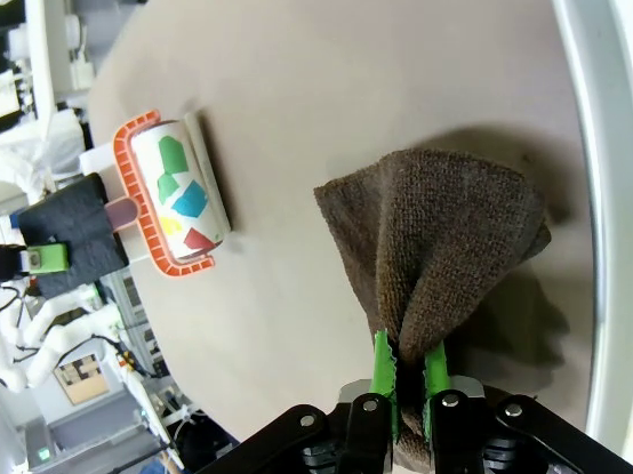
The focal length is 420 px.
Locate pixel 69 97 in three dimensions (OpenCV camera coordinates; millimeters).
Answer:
(-870, -487, 1231)

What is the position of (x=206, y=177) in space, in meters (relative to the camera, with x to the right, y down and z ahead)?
(-0.087, -0.047, 0.319)

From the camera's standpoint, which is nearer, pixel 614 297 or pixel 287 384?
pixel 614 297

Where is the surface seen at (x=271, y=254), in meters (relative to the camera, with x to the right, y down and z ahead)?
(-0.034, 0.013, 0.312)

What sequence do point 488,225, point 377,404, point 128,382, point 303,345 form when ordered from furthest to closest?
point 128,382 → point 303,345 → point 488,225 → point 377,404

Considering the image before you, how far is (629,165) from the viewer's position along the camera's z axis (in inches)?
4.21

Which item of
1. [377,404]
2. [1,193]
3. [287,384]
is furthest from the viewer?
[1,193]

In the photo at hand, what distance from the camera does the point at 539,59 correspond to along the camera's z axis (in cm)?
12.8

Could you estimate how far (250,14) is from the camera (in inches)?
9.48

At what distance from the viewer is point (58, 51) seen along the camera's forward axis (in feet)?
3.906

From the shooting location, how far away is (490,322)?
0.181 meters

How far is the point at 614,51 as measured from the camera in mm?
100

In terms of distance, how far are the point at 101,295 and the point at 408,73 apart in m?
2.287

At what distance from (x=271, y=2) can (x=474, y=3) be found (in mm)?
133

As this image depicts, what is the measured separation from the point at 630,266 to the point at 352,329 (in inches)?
7.12

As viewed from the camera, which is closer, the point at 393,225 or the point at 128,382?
the point at 393,225

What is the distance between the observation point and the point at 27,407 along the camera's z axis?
4562 mm

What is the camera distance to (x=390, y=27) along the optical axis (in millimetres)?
172

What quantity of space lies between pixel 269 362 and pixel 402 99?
28.2cm

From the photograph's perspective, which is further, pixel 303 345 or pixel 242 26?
pixel 303 345

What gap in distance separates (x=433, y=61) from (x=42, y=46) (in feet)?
4.952

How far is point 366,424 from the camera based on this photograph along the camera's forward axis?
9.1cm

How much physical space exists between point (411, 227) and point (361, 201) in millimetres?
62
